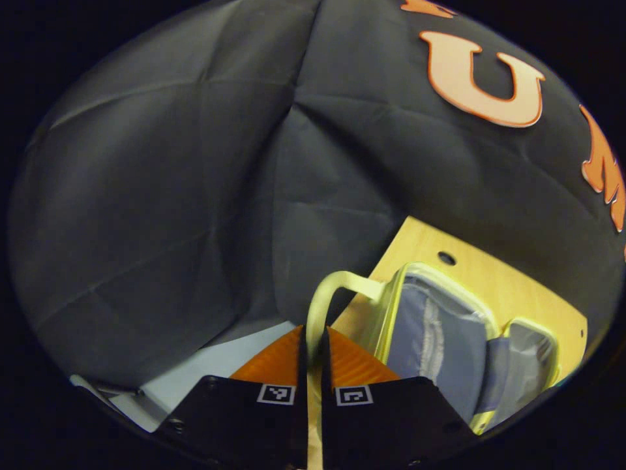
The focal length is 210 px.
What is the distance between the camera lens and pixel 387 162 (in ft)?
1.747

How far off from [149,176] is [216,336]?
77.2cm

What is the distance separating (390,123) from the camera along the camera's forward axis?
45.6 centimetres

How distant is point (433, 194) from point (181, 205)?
695 millimetres

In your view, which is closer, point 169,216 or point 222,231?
point 169,216

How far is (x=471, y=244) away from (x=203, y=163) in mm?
811

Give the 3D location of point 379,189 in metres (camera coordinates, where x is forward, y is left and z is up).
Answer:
(0.598, -0.202, 0.157)

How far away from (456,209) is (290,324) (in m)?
0.847

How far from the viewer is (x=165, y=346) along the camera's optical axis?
0.562m

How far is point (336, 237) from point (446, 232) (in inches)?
14.09

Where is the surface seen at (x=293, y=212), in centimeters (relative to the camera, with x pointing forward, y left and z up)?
(68.3, 6.4, 8.4)

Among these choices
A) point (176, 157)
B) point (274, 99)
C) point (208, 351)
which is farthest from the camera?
point (208, 351)

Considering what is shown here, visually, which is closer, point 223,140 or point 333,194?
point 223,140

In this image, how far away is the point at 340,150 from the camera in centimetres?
57.9

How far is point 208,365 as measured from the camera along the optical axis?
63.1 centimetres

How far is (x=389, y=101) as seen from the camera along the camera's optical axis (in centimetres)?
41.6

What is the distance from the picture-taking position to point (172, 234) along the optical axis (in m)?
0.496

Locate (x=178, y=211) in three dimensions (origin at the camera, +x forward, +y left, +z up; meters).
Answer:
(0.486, 0.370, 0.074)

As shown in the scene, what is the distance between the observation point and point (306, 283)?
77.6cm

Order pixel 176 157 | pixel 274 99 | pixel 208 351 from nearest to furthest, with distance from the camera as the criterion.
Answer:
pixel 176 157
pixel 274 99
pixel 208 351

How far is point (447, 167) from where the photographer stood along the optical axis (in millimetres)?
435

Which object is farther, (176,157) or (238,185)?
(238,185)

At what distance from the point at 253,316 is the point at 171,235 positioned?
56.1 centimetres
